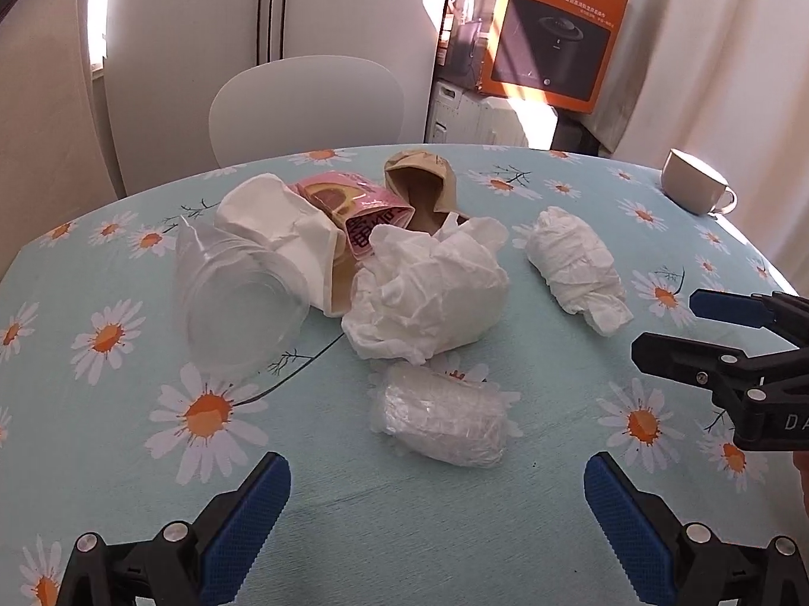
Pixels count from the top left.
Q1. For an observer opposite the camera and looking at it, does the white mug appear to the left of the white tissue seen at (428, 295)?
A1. Yes.

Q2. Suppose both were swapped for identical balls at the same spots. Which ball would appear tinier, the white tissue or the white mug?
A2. The white mug.

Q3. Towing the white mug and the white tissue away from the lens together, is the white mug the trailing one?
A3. No.

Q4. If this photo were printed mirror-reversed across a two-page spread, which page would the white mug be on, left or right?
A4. Left.

